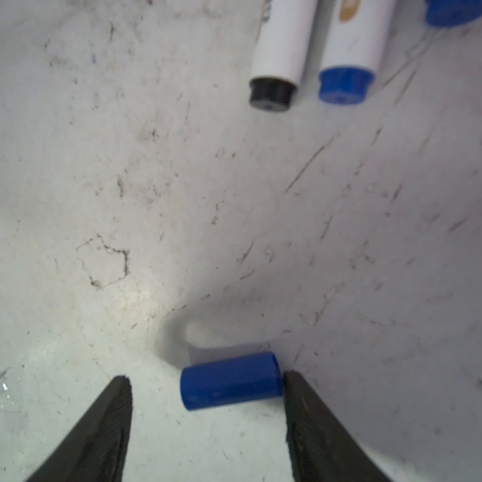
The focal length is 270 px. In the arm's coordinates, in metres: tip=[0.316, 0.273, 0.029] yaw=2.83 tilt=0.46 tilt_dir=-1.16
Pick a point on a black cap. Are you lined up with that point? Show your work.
Black cap: at (271, 91)
Where the gripper would land: (201, 387)
Error right in the picture ≈ 0.021 m
Error up in the picture ≈ 0.088 m
Picture right, in the arm's axes = (cos(yaw), sin(yaw)) = (cos(2.83), sin(2.83)) = (-0.952, 0.307)
Picture up, in the arm's axes = (-sin(yaw), cos(yaw)) = (-0.307, -0.952)
Move = error right × picture right + error up × picture up = 0.021 × (-0.952, 0.307) + 0.088 × (-0.307, -0.952) = (-0.047, -0.077) m
Target = tip + move = (0.316, 0.273) + (-0.047, -0.077) = (0.269, 0.196) m
Length of the move = √((-0.047)² + (-0.077)²) = 0.090 m
Lined up (within 0.02 m)? 0.090 ≥ 0.02, so no
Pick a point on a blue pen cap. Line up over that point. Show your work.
Blue pen cap: at (440, 17)
Where the gripper would land: (201, 387)
Error right in the picture ≈ 0.061 m
Error up in the picture ≈ 0.102 m
Picture right, in the arm's axes = (cos(yaw), sin(yaw)) = (cos(2.83), sin(2.83)) = (-0.952, 0.307)
Picture up, in the arm's axes = (-sin(yaw), cos(yaw)) = (-0.307, -0.952)
Move = error right × picture right + error up × picture up = 0.061 × (-0.952, 0.307) + 0.102 × (-0.307, -0.952) = (-0.089, -0.078) m
Target = tip + move = (0.316, 0.273) + (-0.089, -0.078) = (0.227, 0.195) m
Length of the move = √((-0.089)² + (-0.078)²) = 0.118 m
Lined up already (within 0.02 m)? 0.118 ≥ 0.02, so no
